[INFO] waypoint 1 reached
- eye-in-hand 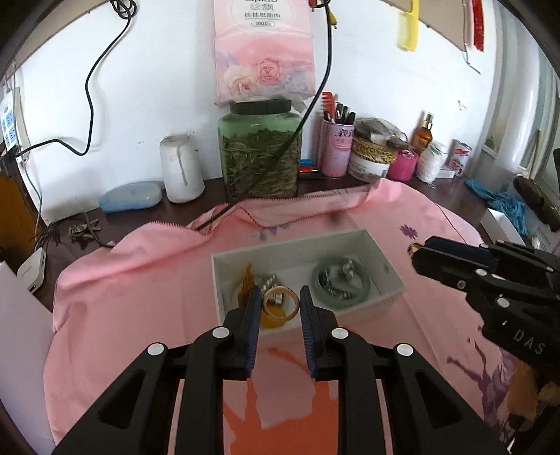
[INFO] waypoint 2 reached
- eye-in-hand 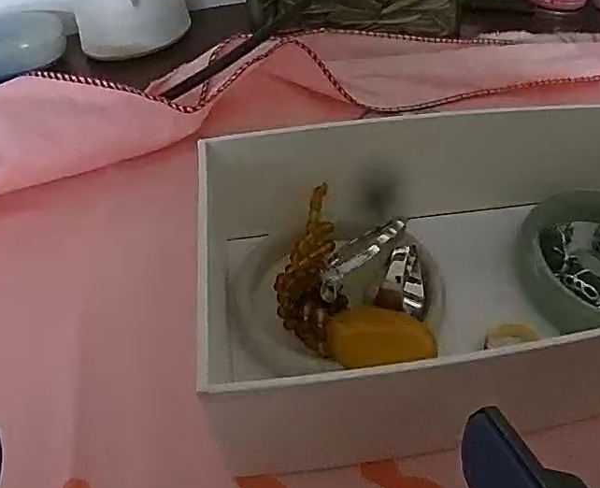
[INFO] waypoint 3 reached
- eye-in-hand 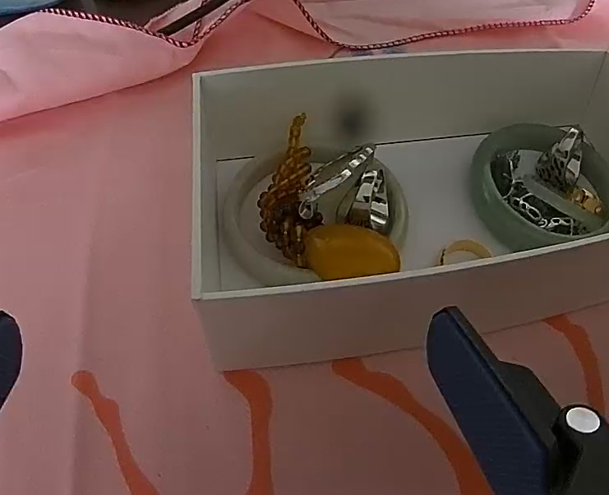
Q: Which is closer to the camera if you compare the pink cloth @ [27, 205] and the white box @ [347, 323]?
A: The white box.
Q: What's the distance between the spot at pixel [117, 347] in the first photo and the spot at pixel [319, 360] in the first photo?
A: 23.5 centimetres.
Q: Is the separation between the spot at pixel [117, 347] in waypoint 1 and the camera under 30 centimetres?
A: Yes.
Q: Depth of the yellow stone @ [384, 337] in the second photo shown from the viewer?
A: 15.8 centimetres.
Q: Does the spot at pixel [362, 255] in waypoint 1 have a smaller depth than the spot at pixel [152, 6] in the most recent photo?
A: Yes.
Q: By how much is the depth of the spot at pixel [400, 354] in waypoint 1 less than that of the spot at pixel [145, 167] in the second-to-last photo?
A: 18.5 centimetres.
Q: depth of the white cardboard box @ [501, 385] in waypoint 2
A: 12.9 centimetres.
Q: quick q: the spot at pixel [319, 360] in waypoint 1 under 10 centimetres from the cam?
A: Yes.
